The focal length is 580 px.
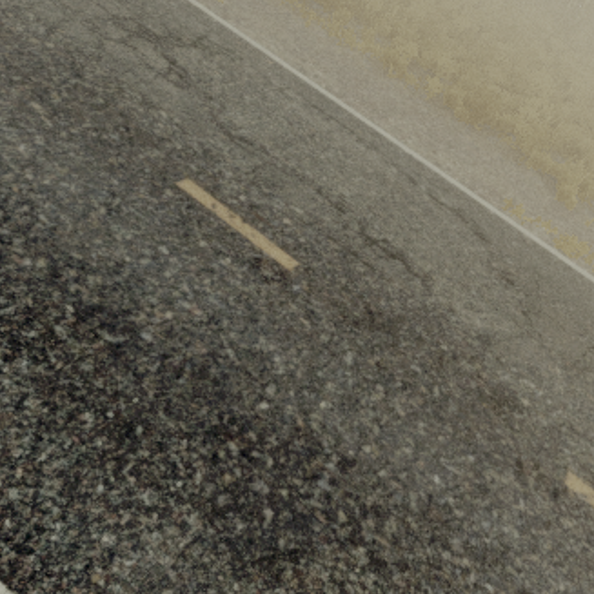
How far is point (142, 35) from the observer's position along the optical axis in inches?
339

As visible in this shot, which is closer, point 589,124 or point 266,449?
point 266,449

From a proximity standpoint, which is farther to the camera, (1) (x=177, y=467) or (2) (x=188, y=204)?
(2) (x=188, y=204)

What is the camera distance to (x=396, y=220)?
7406 millimetres

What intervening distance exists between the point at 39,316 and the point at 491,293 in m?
4.85

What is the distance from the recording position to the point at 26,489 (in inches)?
172

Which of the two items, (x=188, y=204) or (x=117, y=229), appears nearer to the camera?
(x=117, y=229)

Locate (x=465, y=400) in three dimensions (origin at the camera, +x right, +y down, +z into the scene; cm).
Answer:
(172, 104, 570)

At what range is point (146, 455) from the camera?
184 inches

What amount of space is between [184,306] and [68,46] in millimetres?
4393

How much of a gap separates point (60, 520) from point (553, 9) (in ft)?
62.0

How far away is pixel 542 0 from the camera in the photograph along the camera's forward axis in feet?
55.2

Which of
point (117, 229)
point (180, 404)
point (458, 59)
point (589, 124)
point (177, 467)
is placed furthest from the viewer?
point (458, 59)

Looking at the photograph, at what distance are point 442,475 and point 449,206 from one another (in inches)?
167

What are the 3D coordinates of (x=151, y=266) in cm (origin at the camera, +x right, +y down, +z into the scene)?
(-133, -31, 584)

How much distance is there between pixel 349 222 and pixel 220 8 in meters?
5.77

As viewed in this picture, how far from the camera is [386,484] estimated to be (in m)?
4.92

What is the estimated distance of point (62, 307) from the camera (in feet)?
17.5

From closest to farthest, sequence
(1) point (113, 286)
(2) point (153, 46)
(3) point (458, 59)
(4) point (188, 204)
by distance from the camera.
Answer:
1. (1) point (113, 286)
2. (4) point (188, 204)
3. (2) point (153, 46)
4. (3) point (458, 59)

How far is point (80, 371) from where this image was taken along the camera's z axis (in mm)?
4999

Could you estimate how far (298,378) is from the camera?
17.7ft

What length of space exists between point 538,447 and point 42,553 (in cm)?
425

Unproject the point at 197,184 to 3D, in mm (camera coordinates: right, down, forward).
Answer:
(-1070, -1286, 6766)
